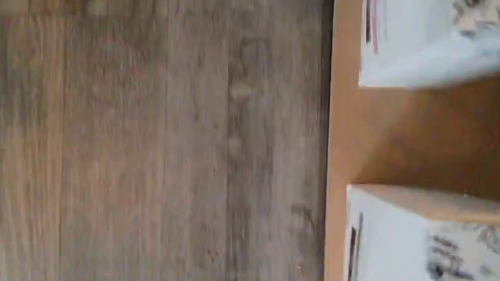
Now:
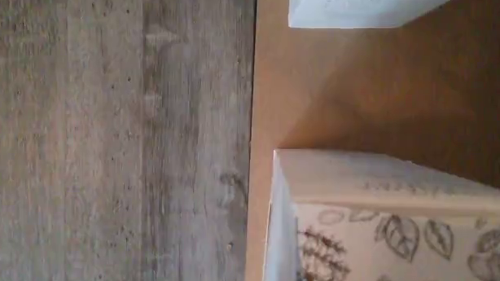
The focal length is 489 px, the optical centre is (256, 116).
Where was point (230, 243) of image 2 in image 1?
[300, 264]
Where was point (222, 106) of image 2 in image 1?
[292, 147]
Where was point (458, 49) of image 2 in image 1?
[494, 104]
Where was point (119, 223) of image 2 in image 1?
[206, 246]
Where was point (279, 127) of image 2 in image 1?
[351, 166]
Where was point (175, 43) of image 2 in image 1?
[254, 96]
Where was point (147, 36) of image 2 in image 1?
[231, 91]
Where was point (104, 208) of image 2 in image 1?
[194, 233]
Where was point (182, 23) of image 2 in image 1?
[260, 79]
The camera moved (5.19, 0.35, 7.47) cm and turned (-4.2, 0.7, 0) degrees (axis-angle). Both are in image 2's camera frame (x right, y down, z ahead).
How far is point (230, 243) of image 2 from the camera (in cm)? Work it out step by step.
In image 1: (300, 264)
Lens distortion: small
Corrected for the turn = (300, 264) rotated by (4.2, -0.7, 0) degrees = (293, 226)
Shift in x = 293 - 230 = 63 px
Pixels from centre = 293 - 256 = 37 px
Depth = (focal length * move right - pixels from centre * move ahead) / shift = (489 * 5.19 - 37 * 7.47) / 63 = (2537.91 - 276.39) / 63 = 2261.52 / 63 = 35.9 cm
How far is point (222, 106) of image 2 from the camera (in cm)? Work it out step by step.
In image 1: (292, 147)
Lens distortion: small
Corrected for the turn = (292, 147) rotated by (4.2, -0.7, 0) degrees = (286, 111)
Shift in x = 286 - 222 = 64 px
Pixels from centre = 286 - 256 = 30 px
Depth = (focal length * move right - pixels from centre * move ahead) / shift = (489 * 5.19 - 30 * 7.47) / 64 = (2537.91 - 224.1) / 64 = 2313.81 / 64 = 36.2 cm
